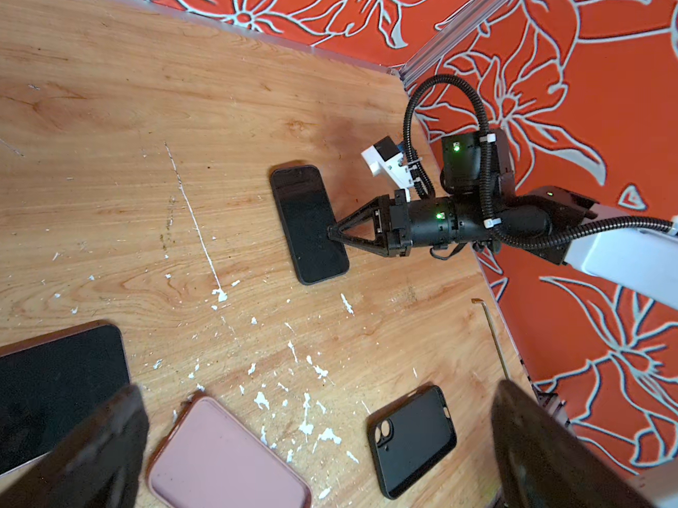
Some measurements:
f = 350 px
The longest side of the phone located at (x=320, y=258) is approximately 0.151 meters.
